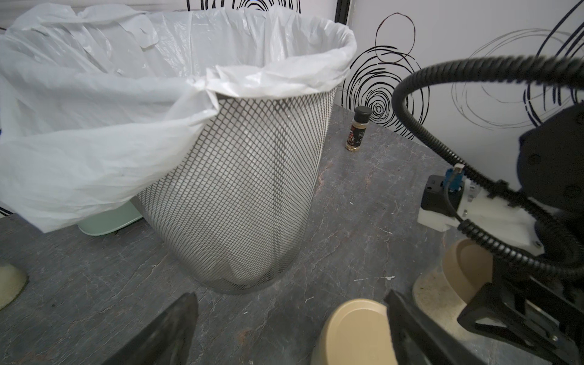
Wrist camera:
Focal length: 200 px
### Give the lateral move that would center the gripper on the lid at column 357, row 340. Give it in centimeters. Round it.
6 cm right

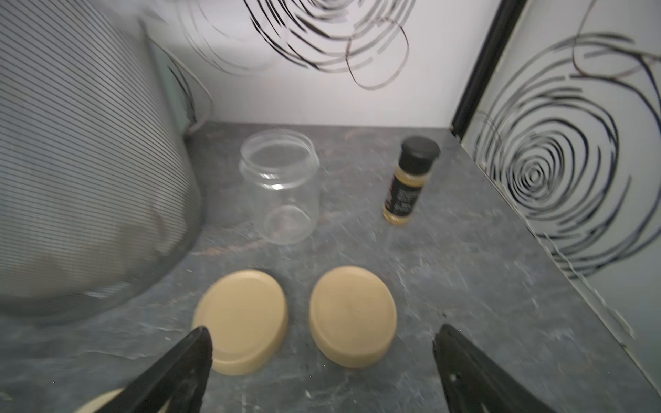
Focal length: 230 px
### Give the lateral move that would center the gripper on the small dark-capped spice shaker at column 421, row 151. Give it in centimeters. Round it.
10 cm right

